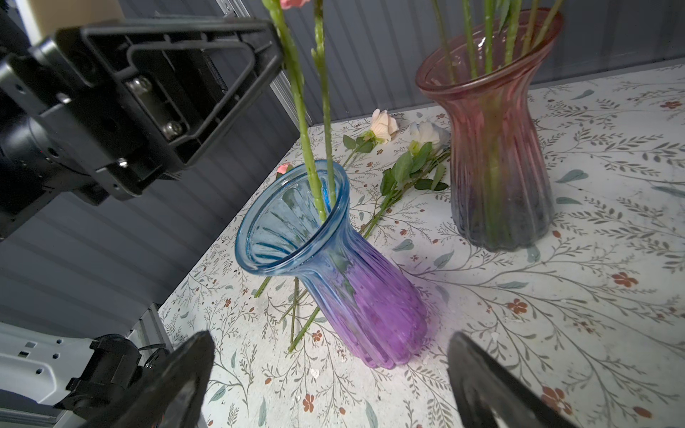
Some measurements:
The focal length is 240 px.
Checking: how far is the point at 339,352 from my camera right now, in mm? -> 320 millimetres
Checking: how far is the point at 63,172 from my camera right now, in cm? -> 15.6 centimetres
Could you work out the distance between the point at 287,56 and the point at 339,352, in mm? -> 322 millimetres
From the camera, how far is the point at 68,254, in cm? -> 54.3 centimetres
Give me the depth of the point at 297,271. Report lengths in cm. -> 15.9 centimetres
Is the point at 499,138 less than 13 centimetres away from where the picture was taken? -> no
